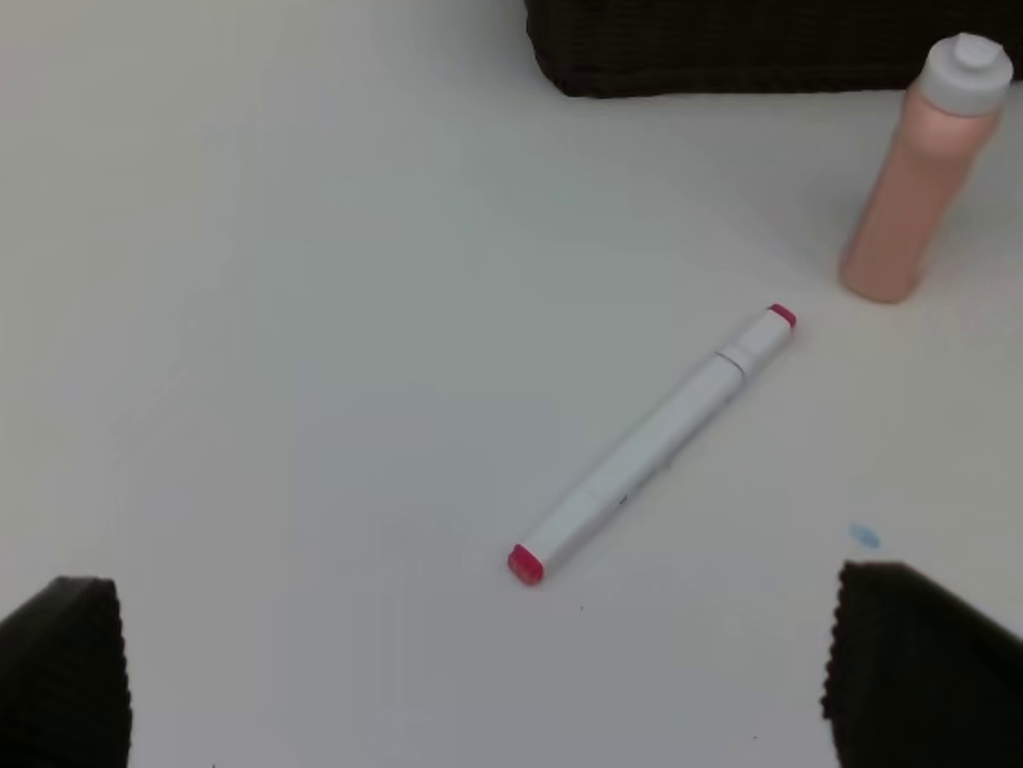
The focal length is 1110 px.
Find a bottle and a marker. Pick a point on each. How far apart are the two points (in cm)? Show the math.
Bottle: at (924, 180), depth ≈ 41.7 cm
Marker: at (651, 446), depth ≈ 41.9 cm
Difference in the image plane ≈ 14.1 cm
Depth difference = 41.9 - 41.7 = 0.2 cm
Straight-line distance = √(difference in the image plane² + depth difference²) = √(14.1² + 0.2²) = 14.1 cm
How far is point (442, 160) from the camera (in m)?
0.519
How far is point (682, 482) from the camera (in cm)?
41.9
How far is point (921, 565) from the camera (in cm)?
39.9
